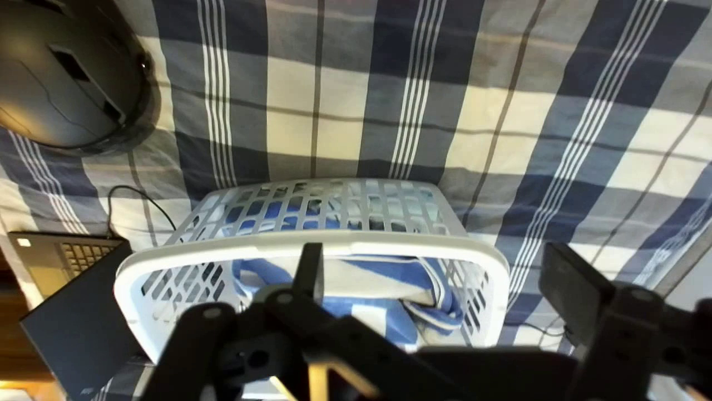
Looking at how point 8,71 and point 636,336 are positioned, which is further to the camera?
point 8,71

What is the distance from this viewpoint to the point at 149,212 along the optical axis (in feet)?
2.55

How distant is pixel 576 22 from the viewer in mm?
592

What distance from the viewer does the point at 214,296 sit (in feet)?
2.85

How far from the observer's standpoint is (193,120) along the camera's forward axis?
26.08 inches

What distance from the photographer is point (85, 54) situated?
0.49 m

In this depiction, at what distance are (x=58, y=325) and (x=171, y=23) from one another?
577mm

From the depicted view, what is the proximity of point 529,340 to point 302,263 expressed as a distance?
1119mm

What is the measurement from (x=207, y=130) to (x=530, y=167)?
1.873 feet

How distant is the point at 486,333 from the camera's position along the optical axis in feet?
2.21

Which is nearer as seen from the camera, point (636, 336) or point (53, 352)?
point (636, 336)

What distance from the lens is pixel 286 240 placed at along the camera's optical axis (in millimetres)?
532

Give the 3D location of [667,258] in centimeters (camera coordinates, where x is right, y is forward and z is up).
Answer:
(69.8, 92.3, -12.4)

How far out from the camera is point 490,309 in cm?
62.8

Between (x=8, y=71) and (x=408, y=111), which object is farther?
(x=408, y=111)

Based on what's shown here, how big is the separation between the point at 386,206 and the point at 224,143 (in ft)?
0.96

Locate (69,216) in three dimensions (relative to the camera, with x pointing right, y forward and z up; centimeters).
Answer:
(-55.2, 78.0, -2.4)
